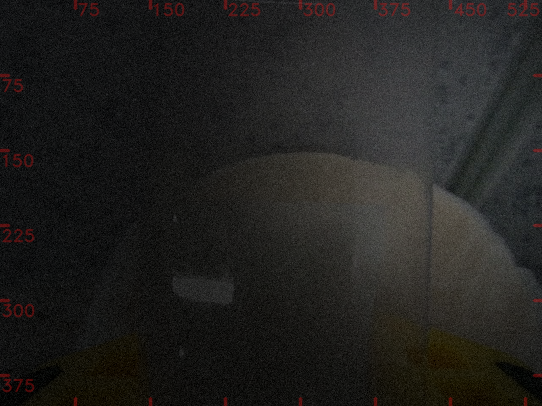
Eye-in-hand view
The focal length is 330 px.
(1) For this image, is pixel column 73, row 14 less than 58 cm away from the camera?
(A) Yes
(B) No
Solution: A
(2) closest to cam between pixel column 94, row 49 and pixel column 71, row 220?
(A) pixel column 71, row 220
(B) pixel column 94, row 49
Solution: B
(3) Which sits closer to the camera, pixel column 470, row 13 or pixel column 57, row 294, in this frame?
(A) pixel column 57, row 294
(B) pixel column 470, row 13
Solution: B
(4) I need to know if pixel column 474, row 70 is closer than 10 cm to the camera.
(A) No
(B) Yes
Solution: A
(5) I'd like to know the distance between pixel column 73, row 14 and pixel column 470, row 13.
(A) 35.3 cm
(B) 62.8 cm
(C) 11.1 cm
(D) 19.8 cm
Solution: A
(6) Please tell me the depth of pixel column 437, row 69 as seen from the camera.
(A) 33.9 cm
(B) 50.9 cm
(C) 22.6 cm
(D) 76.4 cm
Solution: A
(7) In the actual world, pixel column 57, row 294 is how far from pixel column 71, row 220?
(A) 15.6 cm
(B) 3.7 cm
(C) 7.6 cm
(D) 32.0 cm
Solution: A
